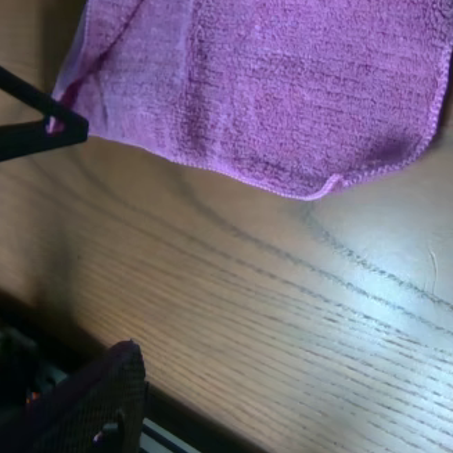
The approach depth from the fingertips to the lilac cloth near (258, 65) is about 17.1 centimetres.
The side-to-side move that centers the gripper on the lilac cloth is 2.0 centimetres left.
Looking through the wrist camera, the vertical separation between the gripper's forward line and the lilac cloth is 4.1 centimetres up.
